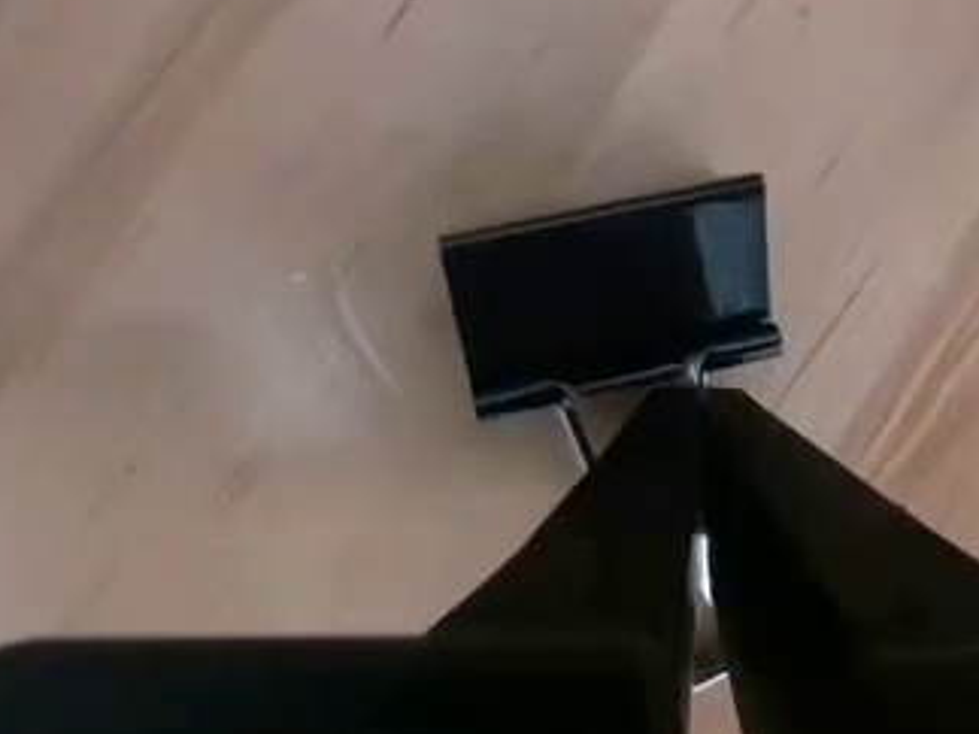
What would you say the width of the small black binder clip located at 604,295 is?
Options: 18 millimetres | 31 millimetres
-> 18 millimetres
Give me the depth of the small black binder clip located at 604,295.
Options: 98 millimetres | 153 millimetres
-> 98 millimetres
